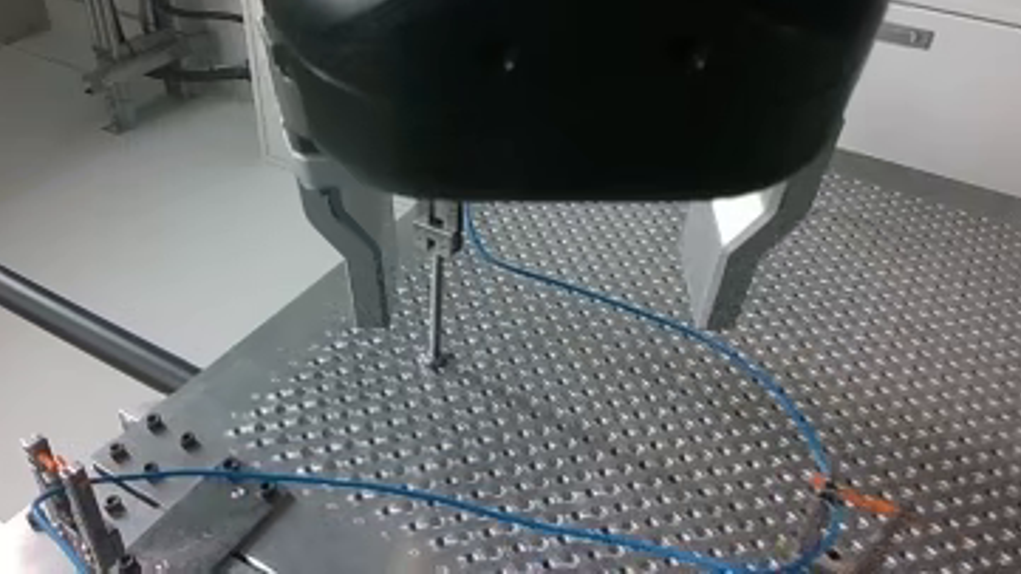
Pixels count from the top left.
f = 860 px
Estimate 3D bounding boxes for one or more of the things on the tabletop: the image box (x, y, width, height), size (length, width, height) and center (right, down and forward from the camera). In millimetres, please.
metal post: [427, 254, 23, 116], [11, 10, 88], [-51, 21, 606] mm

